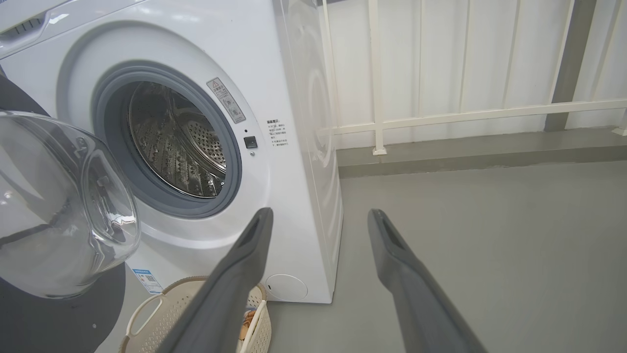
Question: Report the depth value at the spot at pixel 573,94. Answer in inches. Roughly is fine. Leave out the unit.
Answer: 41

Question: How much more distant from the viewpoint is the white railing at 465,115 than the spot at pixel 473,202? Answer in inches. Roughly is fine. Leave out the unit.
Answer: 9

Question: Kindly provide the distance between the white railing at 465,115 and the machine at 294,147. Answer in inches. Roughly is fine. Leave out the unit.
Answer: 42

